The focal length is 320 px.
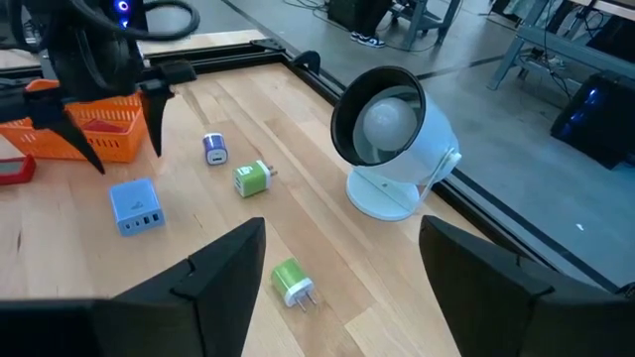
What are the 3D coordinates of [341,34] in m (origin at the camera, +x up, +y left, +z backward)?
(1.482, -0.270, -3.357)

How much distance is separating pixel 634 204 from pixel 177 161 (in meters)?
2.633

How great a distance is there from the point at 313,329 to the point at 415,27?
3471mm

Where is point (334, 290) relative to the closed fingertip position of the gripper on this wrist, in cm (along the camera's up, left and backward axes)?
(-10.3, -1.0, -23.3)

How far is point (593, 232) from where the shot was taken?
173.8 cm

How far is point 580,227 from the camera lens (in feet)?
5.742

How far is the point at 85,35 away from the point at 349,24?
11.587 feet

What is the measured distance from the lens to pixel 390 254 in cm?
38.6

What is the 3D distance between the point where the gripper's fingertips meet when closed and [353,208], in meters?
0.326

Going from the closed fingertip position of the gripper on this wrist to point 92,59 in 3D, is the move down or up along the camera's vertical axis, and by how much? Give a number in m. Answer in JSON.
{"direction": "up", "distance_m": 0.112}

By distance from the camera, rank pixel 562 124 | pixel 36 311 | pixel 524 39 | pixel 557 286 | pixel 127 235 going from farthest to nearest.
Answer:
pixel 524 39 → pixel 562 124 → pixel 127 235 → pixel 557 286 → pixel 36 311

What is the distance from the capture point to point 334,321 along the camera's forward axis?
31.7 cm

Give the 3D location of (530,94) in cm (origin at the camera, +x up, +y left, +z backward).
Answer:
(74.8, -197.0, -293.8)

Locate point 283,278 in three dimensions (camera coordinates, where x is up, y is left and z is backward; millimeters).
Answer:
(-100, 32, -315)

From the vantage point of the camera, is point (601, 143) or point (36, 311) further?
point (601, 143)

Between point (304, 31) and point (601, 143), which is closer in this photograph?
point (601, 143)

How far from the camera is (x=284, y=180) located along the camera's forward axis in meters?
0.451

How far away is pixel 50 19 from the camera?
26.0 centimetres

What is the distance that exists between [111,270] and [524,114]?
3.077m

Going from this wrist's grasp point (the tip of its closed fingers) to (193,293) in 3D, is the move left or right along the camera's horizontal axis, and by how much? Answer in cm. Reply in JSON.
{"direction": "left", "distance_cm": 3.3}

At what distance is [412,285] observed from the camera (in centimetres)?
36.0

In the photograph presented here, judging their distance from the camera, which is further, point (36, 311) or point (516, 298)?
point (516, 298)

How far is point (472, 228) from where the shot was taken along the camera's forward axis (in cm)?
43.7

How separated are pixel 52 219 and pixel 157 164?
13.1 centimetres

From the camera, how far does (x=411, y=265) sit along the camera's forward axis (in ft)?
1.246

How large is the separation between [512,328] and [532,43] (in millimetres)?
3245

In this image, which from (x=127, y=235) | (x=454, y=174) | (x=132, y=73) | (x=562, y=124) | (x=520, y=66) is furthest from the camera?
(x=520, y=66)
